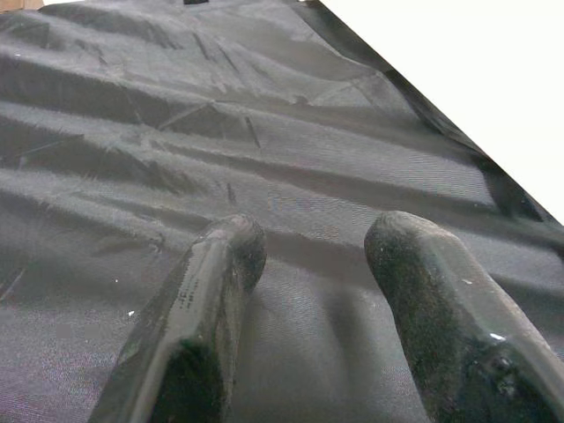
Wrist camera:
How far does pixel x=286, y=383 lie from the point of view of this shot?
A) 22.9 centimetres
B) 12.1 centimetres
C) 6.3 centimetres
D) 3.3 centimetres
B
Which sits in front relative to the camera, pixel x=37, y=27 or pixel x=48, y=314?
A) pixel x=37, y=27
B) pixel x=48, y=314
B
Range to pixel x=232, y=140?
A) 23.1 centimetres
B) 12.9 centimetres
A
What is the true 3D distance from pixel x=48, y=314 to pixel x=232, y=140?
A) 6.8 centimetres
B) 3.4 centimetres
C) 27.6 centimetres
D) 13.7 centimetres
D
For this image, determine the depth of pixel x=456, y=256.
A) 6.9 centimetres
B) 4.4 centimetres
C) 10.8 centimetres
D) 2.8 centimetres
A
